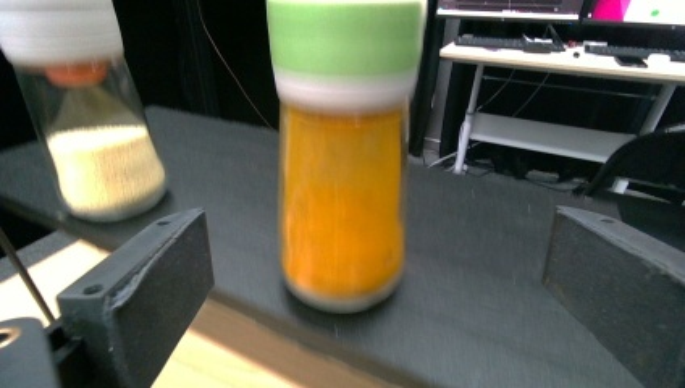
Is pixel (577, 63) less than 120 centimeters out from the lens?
no
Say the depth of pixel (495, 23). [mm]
Roughly 2149 millimeters from the viewpoint.
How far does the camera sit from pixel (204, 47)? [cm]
Roughly 139.7 centimeters from the viewpoint.
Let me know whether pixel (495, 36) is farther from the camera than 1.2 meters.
yes
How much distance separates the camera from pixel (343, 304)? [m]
That's 0.191 meters.
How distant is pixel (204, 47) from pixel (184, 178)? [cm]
Around 128.8 centimeters, point to point.
